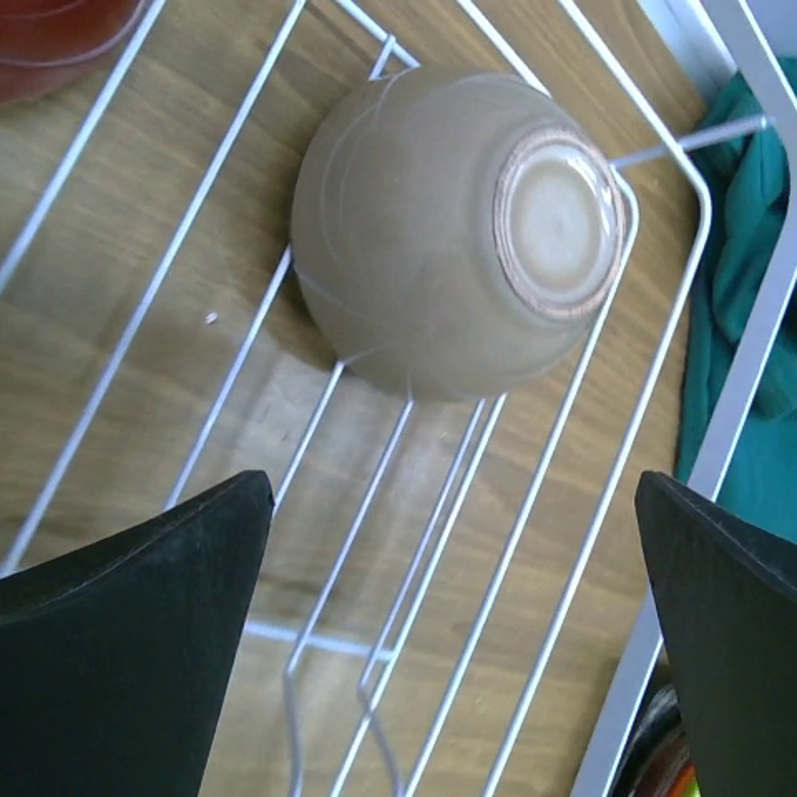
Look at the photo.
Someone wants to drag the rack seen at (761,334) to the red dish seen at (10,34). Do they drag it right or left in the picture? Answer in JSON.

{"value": "left"}

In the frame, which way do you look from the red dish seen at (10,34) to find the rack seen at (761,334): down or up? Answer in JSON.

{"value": "down"}

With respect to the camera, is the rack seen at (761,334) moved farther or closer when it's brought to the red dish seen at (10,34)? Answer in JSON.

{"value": "closer"}

